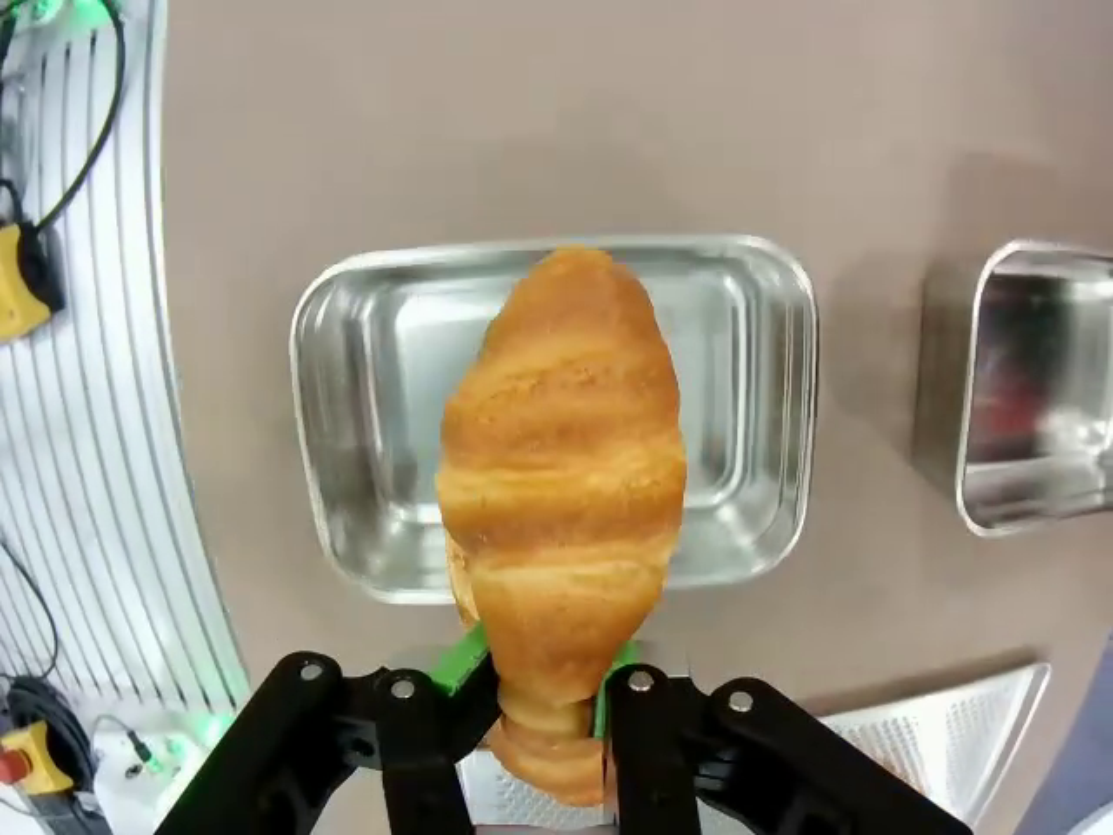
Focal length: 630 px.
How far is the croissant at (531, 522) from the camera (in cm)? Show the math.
True size ≈ 4.4 cm
Edges: (443, 516), (678, 534)
Size in the image = √((678 − 443)² + (534 − 516)²) = 236 px
Distance from the camera = focal length × true size ÷ size in the image = 630 × 4.4 ÷ 236 = 11.7 cm
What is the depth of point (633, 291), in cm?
11.5
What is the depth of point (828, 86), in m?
0.233
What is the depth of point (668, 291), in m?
0.254
